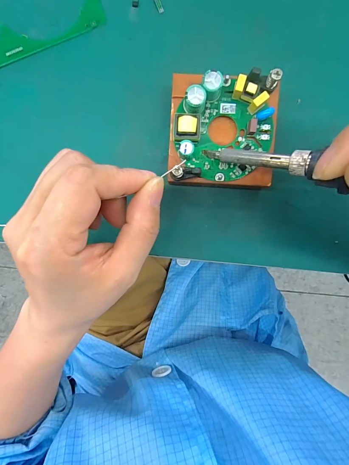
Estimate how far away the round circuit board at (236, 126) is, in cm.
16.5
